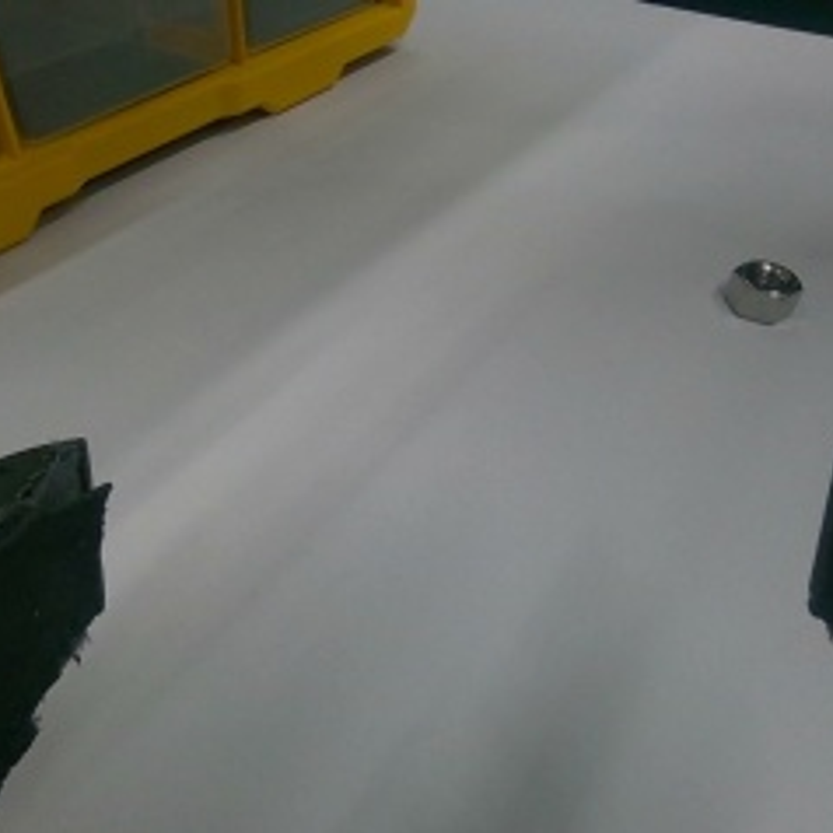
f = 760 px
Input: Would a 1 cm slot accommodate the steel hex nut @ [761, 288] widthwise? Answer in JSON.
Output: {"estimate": false}
